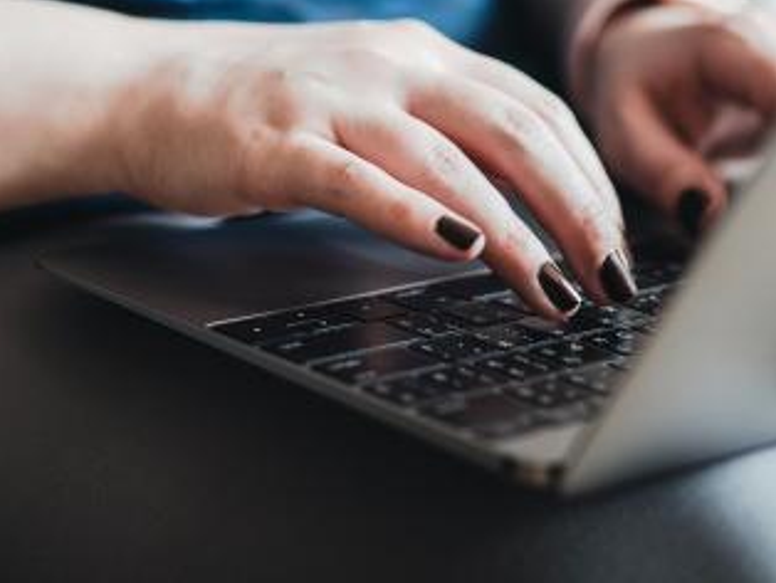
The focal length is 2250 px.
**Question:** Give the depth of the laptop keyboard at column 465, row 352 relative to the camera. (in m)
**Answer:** 0.690 m

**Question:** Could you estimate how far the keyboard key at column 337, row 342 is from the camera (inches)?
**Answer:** 27.6 in

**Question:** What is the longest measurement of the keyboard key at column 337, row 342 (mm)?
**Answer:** 47 mm

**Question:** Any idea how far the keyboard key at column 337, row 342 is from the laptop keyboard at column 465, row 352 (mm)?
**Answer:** 41 mm

